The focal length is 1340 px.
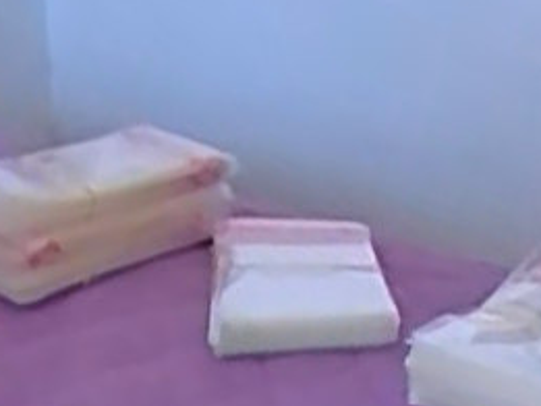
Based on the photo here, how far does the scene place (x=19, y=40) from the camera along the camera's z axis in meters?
1.32

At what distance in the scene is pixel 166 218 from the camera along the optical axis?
1.683 feet

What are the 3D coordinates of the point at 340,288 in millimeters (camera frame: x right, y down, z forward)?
(26, 32, 494)

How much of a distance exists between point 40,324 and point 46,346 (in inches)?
0.62

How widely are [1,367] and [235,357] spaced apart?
89mm

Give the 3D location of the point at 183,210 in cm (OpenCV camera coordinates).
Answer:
(-3.3, 0.3, 51.3)

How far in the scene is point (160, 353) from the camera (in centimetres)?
46.9

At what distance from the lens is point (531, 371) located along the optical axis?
402mm

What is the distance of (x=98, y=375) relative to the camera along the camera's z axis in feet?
1.54

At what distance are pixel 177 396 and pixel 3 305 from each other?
0.10m

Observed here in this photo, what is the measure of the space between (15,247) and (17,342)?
0.04m

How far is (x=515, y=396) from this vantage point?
15.50 inches

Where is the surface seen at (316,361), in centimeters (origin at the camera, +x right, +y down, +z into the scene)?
(1.5, 5.4, 45.1)

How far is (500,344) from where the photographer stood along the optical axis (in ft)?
1.38

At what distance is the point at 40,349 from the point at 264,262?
0.300ft

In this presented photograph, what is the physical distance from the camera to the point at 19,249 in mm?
507

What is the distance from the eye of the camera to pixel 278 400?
1.451 feet
